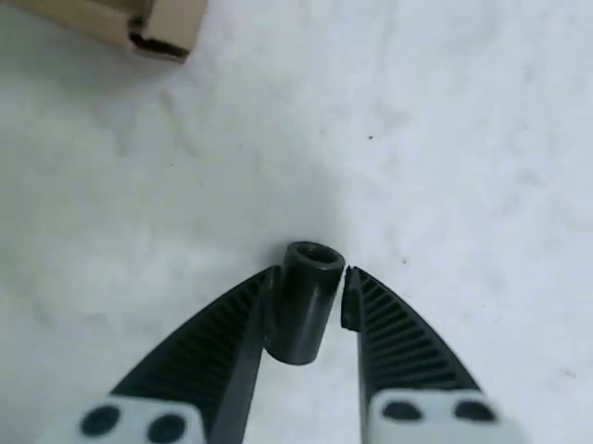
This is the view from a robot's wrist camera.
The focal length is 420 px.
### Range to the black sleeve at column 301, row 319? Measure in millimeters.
121 mm

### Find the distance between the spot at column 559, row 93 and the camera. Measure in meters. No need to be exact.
0.12 m

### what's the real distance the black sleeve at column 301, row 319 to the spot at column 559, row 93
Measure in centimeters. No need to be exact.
10 cm

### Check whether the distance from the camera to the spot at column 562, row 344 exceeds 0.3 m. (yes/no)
No

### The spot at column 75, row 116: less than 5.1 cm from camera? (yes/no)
No

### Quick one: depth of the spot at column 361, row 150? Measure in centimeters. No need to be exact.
13 cm

